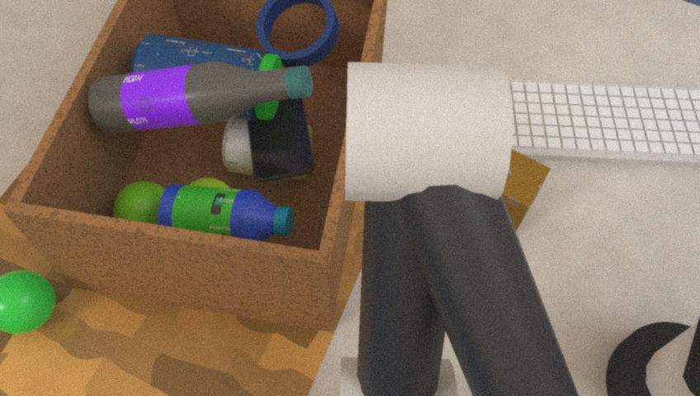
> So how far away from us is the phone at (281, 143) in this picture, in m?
roughly 0.717 m
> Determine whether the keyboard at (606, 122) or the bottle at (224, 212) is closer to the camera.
the bottle
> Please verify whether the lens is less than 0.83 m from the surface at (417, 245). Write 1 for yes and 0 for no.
1
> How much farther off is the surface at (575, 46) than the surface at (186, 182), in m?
roughly 0.148 m
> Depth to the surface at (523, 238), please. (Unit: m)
roughly 0.753 m
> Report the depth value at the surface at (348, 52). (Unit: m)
roughly 0.861 m
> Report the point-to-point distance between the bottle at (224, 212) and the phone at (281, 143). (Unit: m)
roughly 0.134 m
